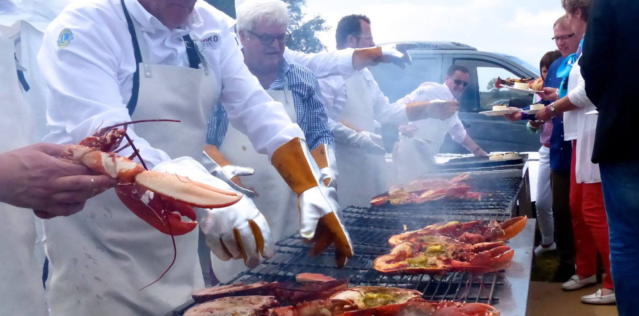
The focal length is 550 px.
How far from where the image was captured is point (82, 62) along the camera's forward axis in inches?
77.0

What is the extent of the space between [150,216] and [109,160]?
270 millimetres

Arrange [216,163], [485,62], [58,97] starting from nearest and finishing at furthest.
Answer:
[58,97] → [216,163] → [485,62]

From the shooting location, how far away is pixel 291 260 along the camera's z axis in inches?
99.8

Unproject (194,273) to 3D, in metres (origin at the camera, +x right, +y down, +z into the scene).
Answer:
(-0.57, 0.53, 2.55)

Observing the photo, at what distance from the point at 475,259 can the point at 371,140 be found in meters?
2.89

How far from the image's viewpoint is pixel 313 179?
90.3 inches

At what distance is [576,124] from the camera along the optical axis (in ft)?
13.4

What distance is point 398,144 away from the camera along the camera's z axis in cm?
643

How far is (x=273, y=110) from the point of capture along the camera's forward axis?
98.2 inches

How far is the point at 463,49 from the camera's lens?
7.81 meters

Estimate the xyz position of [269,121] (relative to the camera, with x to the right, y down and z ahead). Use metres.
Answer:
(-0.22, -0.16, 2.44)

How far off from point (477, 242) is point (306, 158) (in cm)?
98

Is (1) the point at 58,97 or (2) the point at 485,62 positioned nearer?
(1) the point at 58,97

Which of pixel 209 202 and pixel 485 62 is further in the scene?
pixel 485 62

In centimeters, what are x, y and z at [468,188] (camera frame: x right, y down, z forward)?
(124, 25, 453)

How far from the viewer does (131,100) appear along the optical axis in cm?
216

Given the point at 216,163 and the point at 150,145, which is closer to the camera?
the point at 150,145

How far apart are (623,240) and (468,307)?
1.64 m

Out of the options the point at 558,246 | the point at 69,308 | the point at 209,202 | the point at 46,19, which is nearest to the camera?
the point at 209,202

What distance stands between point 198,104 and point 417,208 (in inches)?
81.8

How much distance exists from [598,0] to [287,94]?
207cm

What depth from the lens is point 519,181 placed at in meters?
4.79
